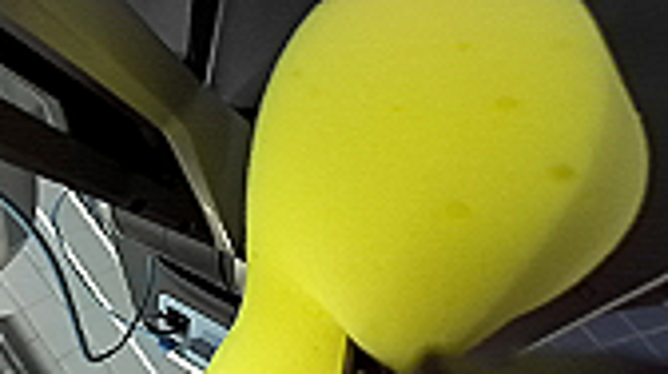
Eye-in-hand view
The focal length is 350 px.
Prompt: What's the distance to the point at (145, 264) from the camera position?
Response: 43.0 centimeters

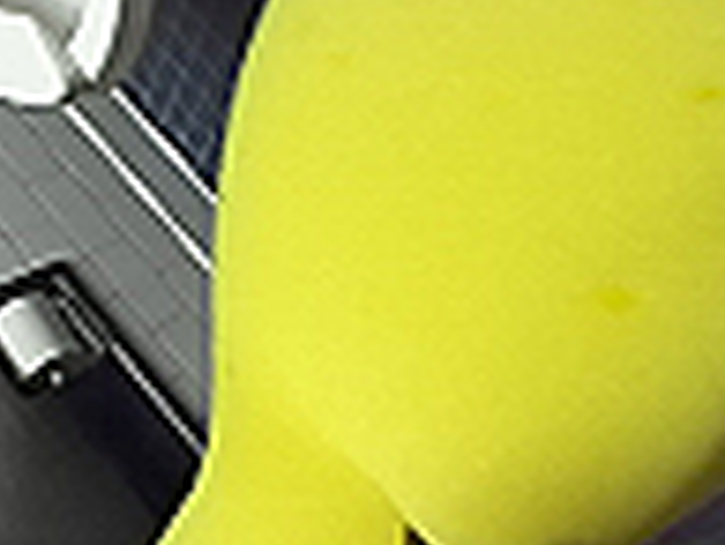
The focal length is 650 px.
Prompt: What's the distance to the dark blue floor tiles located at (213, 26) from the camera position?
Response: 100.8 centimeters

